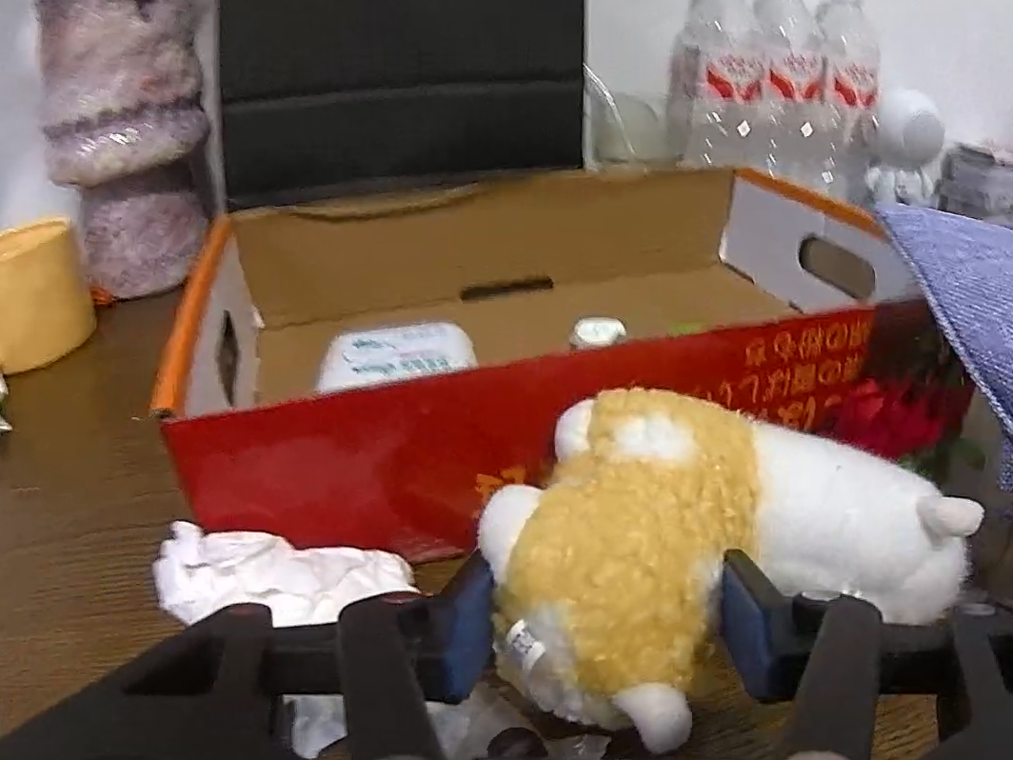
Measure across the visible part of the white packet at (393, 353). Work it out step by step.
Physical span ≈ 6.0 cm
Edges: (320, 365), (471, 341)
Apparent span = √((471 - 320)² + (365 - 341)²) = 153 px
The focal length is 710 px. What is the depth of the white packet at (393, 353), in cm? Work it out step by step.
Depth = focal length · physical span / apparent span = 710 · 6.0 / 153 = 27.8 cm
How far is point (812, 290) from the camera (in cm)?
39.7
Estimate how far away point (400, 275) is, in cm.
39.2
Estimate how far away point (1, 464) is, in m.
0.252
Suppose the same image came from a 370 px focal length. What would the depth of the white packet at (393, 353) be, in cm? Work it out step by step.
Depth = focal length · physical span / apparent span = 370 · 6.0 / 153 = 14.5 cm
